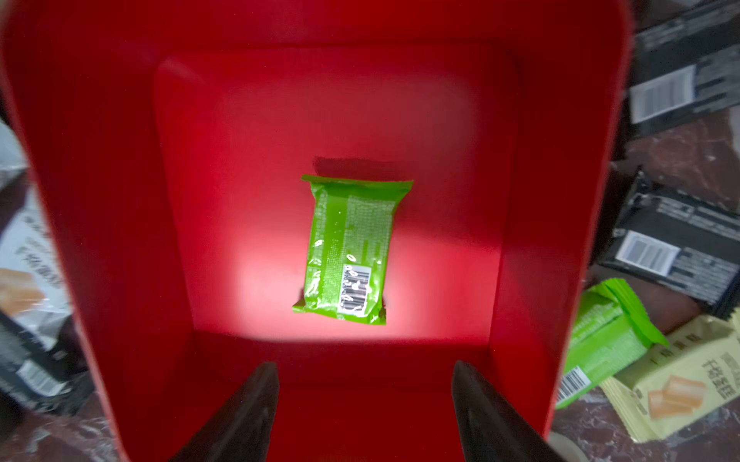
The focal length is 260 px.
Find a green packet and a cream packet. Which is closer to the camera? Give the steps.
Green packet: pixel (355, 206), depth ≈ 13.0 cm
Cream packet: pixel (656, 412), depth ≈ 15.5 cm
Compare the depths: 13.0 < 15.5
Answer: green packet
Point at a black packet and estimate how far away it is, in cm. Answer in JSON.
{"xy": [671, 226], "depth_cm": 12.8}
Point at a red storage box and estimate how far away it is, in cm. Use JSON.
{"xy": [178, 106], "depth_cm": 13.2}
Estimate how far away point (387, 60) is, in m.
0.12
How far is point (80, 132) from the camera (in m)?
0.10
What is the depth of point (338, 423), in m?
0.15
